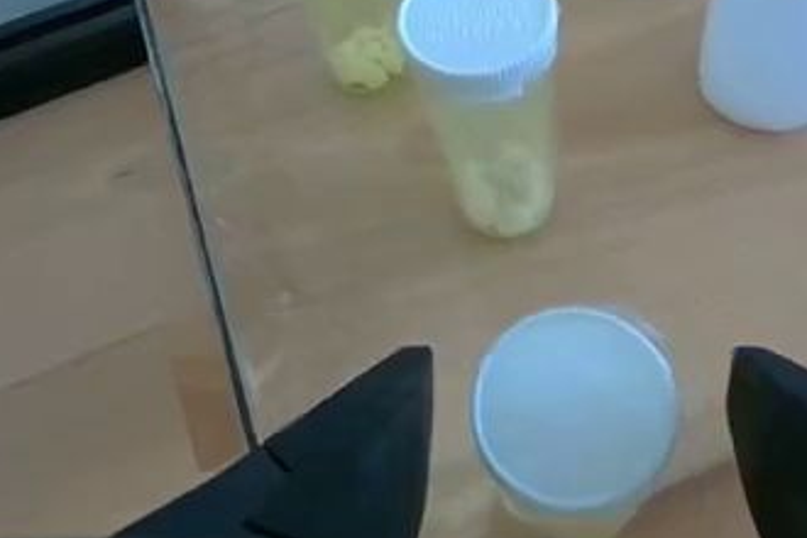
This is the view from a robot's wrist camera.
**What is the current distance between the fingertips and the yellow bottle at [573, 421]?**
9 millimeters

